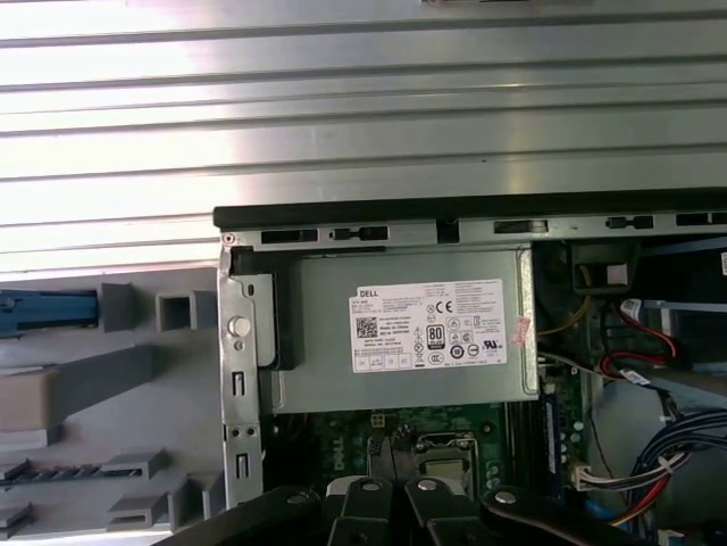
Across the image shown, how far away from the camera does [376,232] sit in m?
0.214

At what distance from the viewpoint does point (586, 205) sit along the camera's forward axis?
0.215 metres

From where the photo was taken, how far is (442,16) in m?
0.389

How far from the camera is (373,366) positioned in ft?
0.729

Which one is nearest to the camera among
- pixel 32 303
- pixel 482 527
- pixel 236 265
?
pixel 482 527

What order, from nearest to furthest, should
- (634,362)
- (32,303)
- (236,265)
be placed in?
(236,265), (32,303), (634,362)

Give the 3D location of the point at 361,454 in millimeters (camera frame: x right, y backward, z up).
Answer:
(-1, -358, -141)

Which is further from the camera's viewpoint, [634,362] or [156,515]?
[156,515]

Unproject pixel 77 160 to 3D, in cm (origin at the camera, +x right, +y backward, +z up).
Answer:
(-24.4, -38.0, 10.0)

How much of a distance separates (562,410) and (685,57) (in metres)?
0.327

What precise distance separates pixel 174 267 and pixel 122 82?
0.545ft

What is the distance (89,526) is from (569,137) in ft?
1.706

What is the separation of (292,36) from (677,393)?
0.393 m

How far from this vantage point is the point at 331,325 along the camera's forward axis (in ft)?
0.728

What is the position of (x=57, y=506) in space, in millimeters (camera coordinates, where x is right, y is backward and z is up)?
(-250, -363, -187)

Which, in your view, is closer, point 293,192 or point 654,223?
point 654,223

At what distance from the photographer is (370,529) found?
0.291 ft

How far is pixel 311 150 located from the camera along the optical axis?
0.384 metres

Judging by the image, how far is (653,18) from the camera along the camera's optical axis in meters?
0.393

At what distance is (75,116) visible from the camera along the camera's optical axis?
0.381 meters

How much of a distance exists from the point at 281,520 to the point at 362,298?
0.136 m

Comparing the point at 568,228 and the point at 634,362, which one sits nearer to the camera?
the point at 568,228

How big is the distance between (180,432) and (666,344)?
1.215 feet
